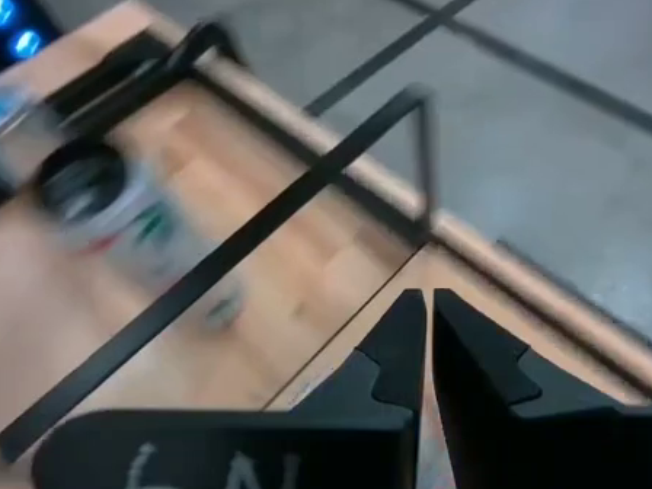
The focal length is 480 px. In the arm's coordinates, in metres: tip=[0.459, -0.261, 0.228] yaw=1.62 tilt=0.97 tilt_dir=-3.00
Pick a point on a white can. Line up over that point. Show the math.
White can: at (98, 189)
Going straight down, the gripper lands at: (458, 468)
Offset right in the picture ≈ -0.160 m
Offset up in the picture ≈ 0.099 m
Picture right, in the arm's axes = (cos(yaw), sin(yaw)) = (cos(1.62), sin(1.62)) = (-0.049, 0.999)
Picture up, in the arm's axes = (-sin(yaw), cos(yaw)) = (-0.999, -0.049)
Move = offset right · picture right + offset up · picture up = -0.160 · (-0.049, 0.999) + 0.099 · (-0.999, -0.049) = (-0.091, -0.165) m
Target = tip + move = (0.459, -0.261) + (-0.091, -0.165) = (0.368, -0.426) m
Distance to move = √((-0.091)² + (-0.165)²) = 0.188 m
Lined up before moving (within 0.02 m)? 0.188 ≥ 0.02, so no
